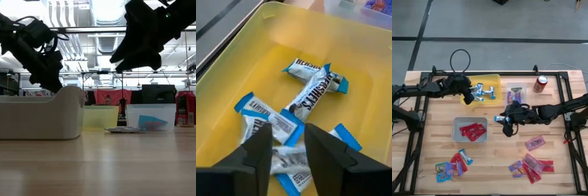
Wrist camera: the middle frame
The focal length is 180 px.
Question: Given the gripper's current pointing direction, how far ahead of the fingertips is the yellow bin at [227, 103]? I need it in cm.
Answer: 12.8 centimetres

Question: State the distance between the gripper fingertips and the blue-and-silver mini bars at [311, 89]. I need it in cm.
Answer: 11.6 centimetres

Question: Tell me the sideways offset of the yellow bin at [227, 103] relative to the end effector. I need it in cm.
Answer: 7.2 centimetres left

